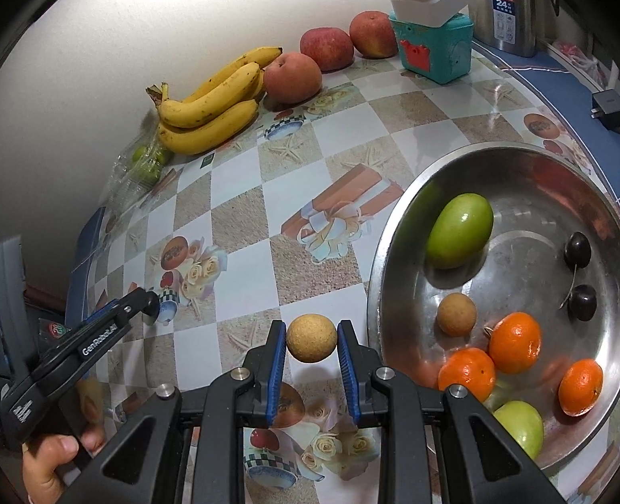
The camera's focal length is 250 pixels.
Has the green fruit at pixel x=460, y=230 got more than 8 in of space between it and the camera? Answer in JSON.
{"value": false}

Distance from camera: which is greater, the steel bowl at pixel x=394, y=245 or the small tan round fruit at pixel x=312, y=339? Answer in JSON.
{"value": "steel bowl"}

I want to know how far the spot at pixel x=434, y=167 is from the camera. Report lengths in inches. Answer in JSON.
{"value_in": 5.6}

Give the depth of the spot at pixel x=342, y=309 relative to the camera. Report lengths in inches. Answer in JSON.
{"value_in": 6.6}

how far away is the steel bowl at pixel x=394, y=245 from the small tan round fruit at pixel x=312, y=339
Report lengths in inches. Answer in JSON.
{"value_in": 2.9}

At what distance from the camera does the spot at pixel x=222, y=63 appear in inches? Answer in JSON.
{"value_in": 11.5}

